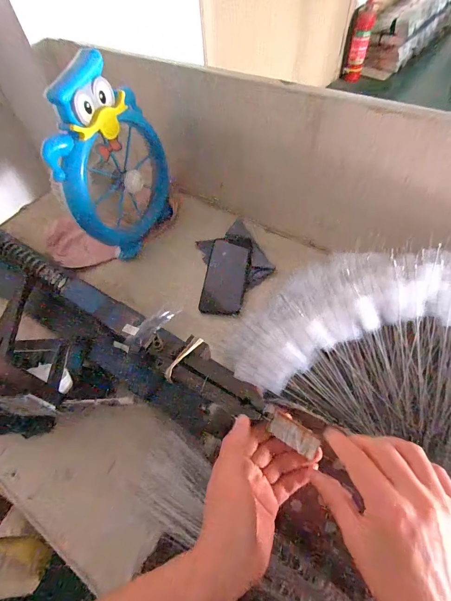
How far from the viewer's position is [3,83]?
97.1cm

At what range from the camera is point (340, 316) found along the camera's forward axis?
0.374 m

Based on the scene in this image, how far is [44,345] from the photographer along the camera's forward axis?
45.0 cm

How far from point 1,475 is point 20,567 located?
164 millimetres

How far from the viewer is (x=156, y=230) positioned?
68.1 centimetres

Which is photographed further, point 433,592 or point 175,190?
point 175,190

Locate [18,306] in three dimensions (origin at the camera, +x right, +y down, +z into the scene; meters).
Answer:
(-0.324, 0.010, 0.500)

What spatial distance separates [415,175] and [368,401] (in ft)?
1.029

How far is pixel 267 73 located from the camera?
2.087 m

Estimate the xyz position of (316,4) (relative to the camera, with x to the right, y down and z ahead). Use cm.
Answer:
(58.4, -190.3, 205.5)

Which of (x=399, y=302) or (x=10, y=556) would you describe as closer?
(x=399, y=302)

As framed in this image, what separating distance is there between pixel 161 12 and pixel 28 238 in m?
0.990

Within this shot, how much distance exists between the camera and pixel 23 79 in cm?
100.6

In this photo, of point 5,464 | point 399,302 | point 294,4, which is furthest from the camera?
point 294,4

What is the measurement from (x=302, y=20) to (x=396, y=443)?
2.731 meters

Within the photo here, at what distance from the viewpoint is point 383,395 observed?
1.322 feet

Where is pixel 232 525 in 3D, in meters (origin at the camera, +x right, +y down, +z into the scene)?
(0.006, 0.184, 0.261)

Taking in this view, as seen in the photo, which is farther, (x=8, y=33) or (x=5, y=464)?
(x=8, y=33)

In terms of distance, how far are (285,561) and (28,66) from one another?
54.73 inches

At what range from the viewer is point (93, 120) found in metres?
0.472

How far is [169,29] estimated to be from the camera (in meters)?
1.164

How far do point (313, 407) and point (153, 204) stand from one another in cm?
49.9

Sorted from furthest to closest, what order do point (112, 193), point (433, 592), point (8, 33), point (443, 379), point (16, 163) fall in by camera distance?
point (16, 163), point (8, 33), point (112, 193), point (443, 379), point (433, 592)
